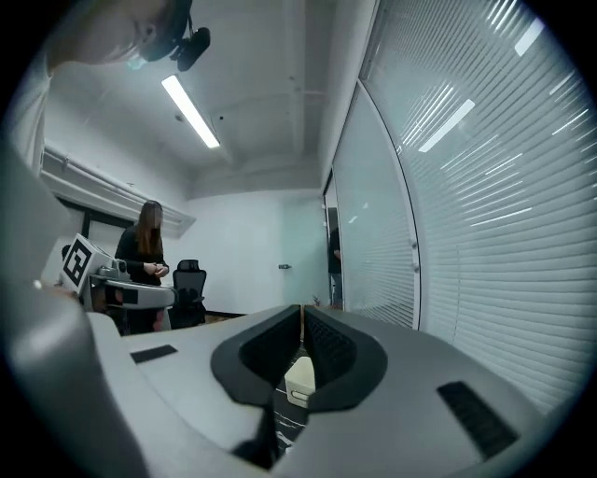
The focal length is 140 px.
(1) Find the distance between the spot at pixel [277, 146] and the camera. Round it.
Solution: Its depth is about 266cm.
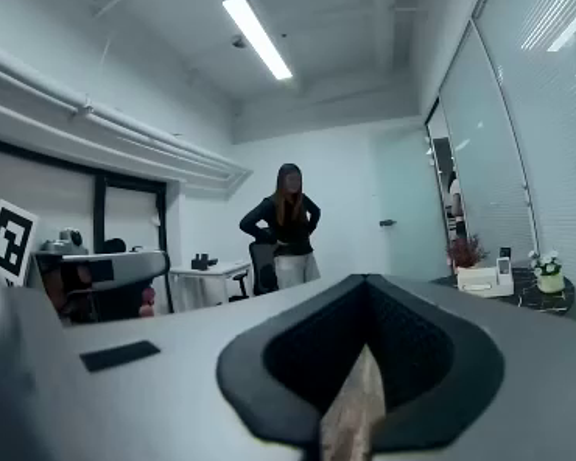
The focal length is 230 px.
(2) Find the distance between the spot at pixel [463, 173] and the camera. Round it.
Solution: Its depth is about 171cm.
